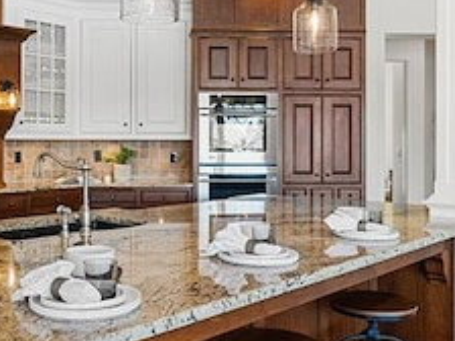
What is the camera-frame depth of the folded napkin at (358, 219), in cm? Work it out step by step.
Opposite edges: (324, 222), (383, 223)
True size across the line of sight ≈ 23.8 cm
Size in pixels = √((383 - 324)² + (223 - 222)²) = 59 px
Focal length ≈ 640 px
Depth = focal length × true size / size in pixels = 640 × 23.8 / 59 = 258.2 cm
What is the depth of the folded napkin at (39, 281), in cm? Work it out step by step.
Opposite edges: (15, 291), (72, 271)
True size across the line of sight ≈ 14.6 cm
Size in pixels = √((72 - 15)² + (291 - 271)²) = 60 px
Depth = focal length × true size / size in pixels = 640 × 14.6 / 60 = 155.7 cm
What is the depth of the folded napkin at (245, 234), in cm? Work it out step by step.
Opposite edges: (207, 246), (277, 246)
True size across the line of sight ≈ 22.8 cm
Size in pixels = 277 - 207 = 70 px
Depth = focal length × true size / size in pixels = 640 × 22.8 / 70 = 208.5 cm
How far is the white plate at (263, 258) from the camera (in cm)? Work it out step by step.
Opposite edges: (220, 260), (299, 255)
True size across the line of sight ≈ 24.3 cm
Size in pixels = √((299 - 220)² + (260 - 255)²) = 79 px
Depth = focal length × true size / size in pixels = 640 × 24.3 / 79 = 196.9 cm
